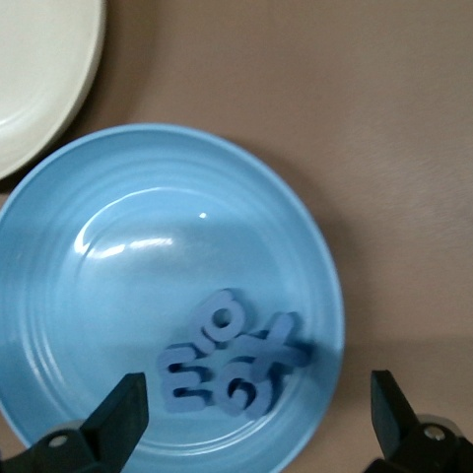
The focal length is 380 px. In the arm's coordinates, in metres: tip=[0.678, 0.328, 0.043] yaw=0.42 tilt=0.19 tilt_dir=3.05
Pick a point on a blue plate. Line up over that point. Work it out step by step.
Blue plate: pixel (112, 248)
Going straight down, the gripper lands at: (273, 354)
Error right in the image ~ -0.093 m
Error up in the image ~ 0.054 m
Image right, in the arm's axes = (cos(yaw), sin(yaw)) = (cos(0.42), sin(0.42)) = (0.913, 0.408)
Image up, in the arm's axes = (-sin(yaw), cos(yaw)) = (-0.408, 0.913)
Move = error right * image right + error up * image up = -0.093 * (0.913, 0.408) + 0.054 * (-0.408, 0.913) = (-0.107, 0.011) m
Goal = tip + move = (0.678, 0.328) + (-0.107, 0.011) = (0.571, 0.339) m
Length of the move = sqrt((-0.107)**2 + 0.011**2) = 0.108 m
Lined up before the move (within 0.02 m)? 0.108 >= 0.02, so no
